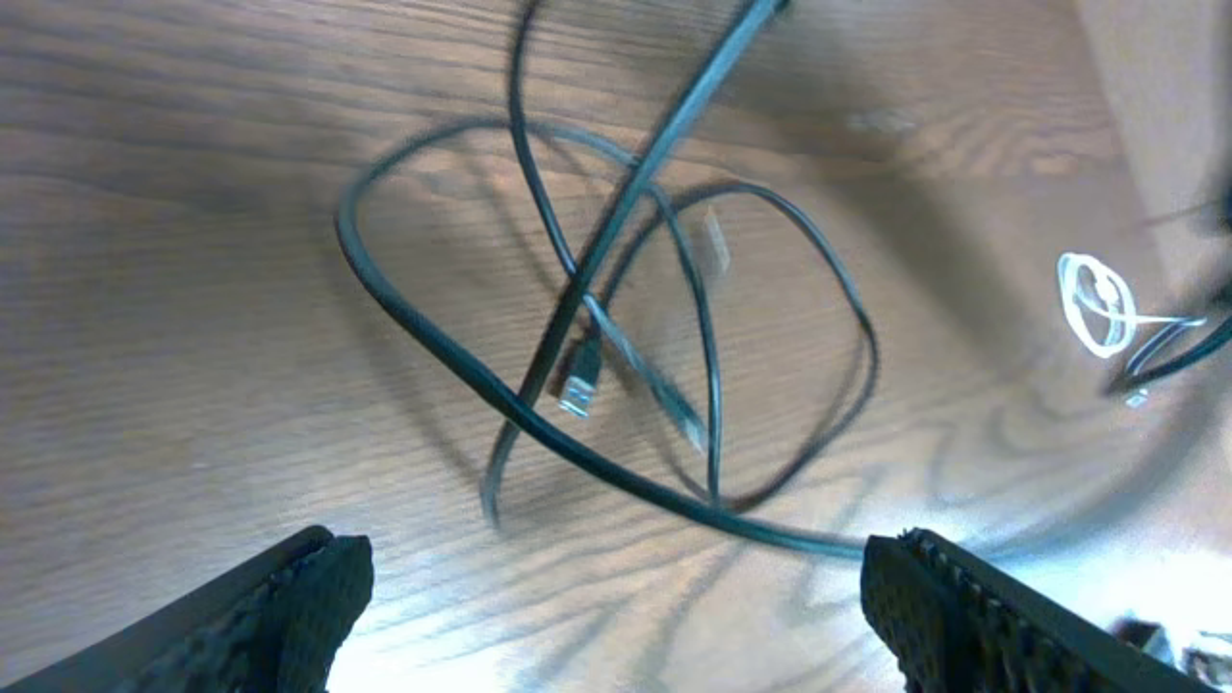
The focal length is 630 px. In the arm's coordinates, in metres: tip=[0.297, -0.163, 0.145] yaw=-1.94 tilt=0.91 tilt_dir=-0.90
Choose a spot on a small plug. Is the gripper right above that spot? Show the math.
Small plug: pixel (584, 368)
Going straight down, the gripper lands at: (380, 546)
Gap right in the image ≈ 0.078 m
Gap up in the image ≈ 0.075 m
Image right, in the arm's axes = (cos(yaw), sin(yaw)) = (cos(-1.94), sin(-1.94)) = (-0.361, -0.933)
Image up, in the arm's axes = (-sin(yaw), cos(yaw)) = (0.933, -0.361)
Move = gap right × image right + gap up × image up = 0.078 × (-0.361, -0.933) + 0.075 × (0.933, -0.361) = (0.042, -0.100) m
Target = tip + move = (0.297, -0.163) + (0.042, -0.100) = (0.339, -0.263) m
Length of the move = √(0.042² + (-0.100)²) = 0.108 m
Lined up (within 0.02 m)? 0.108 ≥ 0.02, so no
